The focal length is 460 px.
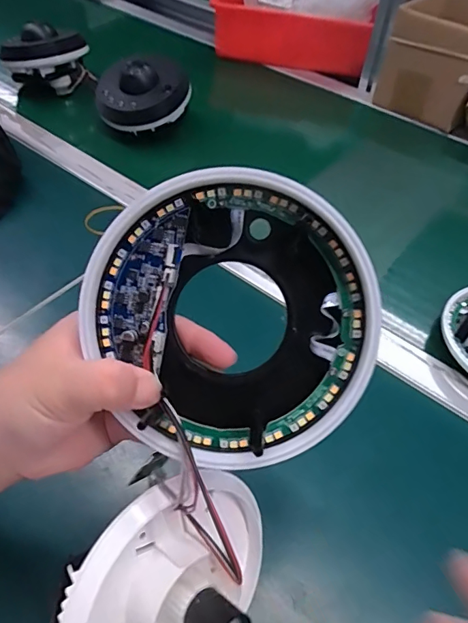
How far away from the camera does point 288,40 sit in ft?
2.66

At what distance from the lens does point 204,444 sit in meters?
0.22

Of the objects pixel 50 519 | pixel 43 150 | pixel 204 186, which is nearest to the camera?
pixel 204 186

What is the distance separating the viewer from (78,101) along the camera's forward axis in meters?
0.73

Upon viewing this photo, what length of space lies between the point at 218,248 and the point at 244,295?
0.27 m

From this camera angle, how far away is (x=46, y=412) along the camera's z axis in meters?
0.20

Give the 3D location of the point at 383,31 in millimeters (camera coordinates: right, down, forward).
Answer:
(233, -436, 722)

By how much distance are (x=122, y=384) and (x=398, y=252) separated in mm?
425

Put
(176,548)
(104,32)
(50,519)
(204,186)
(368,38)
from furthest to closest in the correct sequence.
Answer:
(104,32)
(368,38)
(50,519)
(176,548)
(204,186)

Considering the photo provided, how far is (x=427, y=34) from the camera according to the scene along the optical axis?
0.65m

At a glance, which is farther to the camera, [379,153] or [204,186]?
[379,153]

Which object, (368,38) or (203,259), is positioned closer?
(203,259)

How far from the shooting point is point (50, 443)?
21.5 centimetres

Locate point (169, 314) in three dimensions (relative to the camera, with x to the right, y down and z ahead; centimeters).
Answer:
(-3.2, 0.1, 22.5)

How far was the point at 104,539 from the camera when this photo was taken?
217 millimetres

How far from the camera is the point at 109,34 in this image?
3.479 feet

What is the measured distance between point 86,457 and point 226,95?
32.42 inches

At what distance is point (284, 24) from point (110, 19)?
19.14 inches

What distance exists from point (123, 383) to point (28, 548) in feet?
0.69

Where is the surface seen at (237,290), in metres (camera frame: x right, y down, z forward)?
(0.004, -0.022, 0.493)

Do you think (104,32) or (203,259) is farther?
(104,32)

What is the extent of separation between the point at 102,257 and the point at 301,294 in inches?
3.74

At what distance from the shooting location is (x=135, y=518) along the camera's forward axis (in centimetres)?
22.3
